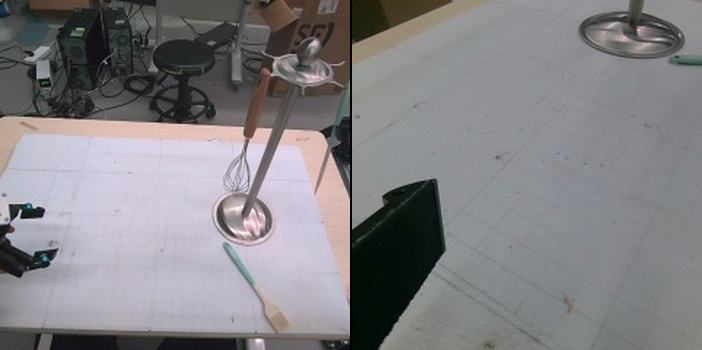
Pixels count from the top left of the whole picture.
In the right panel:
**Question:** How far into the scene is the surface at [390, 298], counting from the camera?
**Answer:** 0.073 m

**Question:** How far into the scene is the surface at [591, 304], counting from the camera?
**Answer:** 0.186 m

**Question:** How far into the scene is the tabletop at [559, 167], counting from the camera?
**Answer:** 0.266 m

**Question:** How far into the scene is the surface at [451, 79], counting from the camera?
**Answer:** 0.367 m

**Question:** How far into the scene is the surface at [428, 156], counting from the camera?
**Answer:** 0.282 m

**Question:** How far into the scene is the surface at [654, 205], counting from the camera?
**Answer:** 0.233 m

